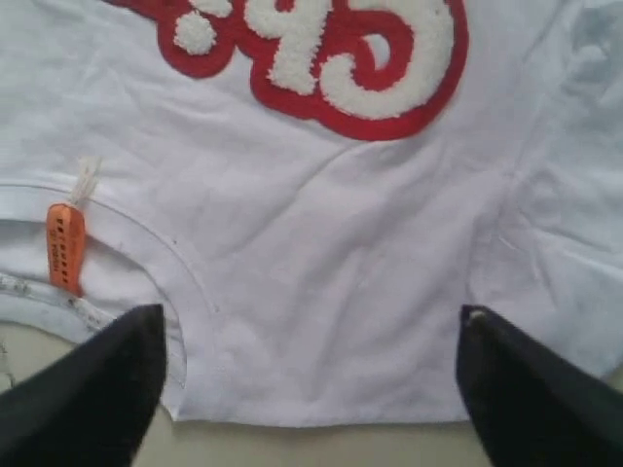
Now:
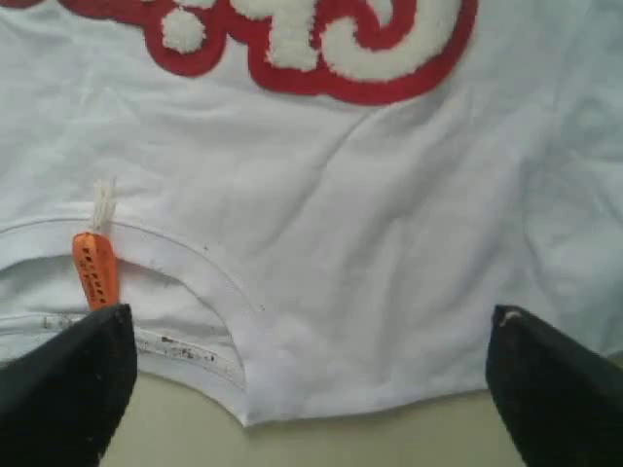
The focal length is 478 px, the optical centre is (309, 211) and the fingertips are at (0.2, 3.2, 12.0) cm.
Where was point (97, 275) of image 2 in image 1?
[65, 247]
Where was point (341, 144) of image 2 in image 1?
[321, 169]
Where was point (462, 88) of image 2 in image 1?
[438, 139]
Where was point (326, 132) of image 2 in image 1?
[309, 155]
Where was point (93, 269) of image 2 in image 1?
[63, 240]
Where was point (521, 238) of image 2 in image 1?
[463, 287]
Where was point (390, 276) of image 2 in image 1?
[342, 301]
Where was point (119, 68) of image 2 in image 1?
[127, 55]
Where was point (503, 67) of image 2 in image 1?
[476, 128]
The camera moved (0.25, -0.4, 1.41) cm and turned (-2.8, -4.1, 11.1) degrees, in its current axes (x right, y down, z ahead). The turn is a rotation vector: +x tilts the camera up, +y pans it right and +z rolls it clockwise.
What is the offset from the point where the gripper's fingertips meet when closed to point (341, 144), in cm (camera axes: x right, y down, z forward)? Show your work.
Same point in image 1: (321, 169)
Lens distortion: small
Corrected for the turn = (321, 169) rotated by (2.8, 4.1, -11.1) degrees = (345, 140)
Parallax in x = 345 − 341 = 4 px, too small to triangulate
Depth ≈ 22.5 cm
Right of the camera = (x − centre x) × depth / focal length = (341 − 309) × 22.5 / 478 = 1.5 cm
Down from the camera = (y − centre y) × depth / focal length = (144 − 211) × 22.5 / 478 = -3.2 cm
Offset = (right, down, depth) − fingertips = (1.5, -3.2, 22.5) − (0.2, 3.2, 12.0) = (1.3, -6.4, 10.5) cm
Is that point where the fingertips would close? no
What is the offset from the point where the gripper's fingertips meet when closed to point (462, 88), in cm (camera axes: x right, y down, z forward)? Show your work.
Same point in image 1: (438, 139)
Lens distortion: small
Corrected for the turn = (438, 139) rotated by (2.8, 4.1, -11.1) degrees = (458, 86)
Parallax in x = 458 − 462 = -4 px, too small to triangulate
Depth ≈ 21.7 cm
Right of the camera = (x − centre x) × depth / focal length = (462 − 309) × 21.7 / 478 = 6.9 cm
Down from the camera = (y − centre y) × depth / focal length = (88 − 211) × 21.7 / 478 = -5.6 cm
Offset = (right, down, depth) − fingertips = (6.9, -5.6, 21.7) − (0.2, 3.2, 12.0) = (6.7, -8.8, 9.7) cm
Is that point where the fingertips would close? no
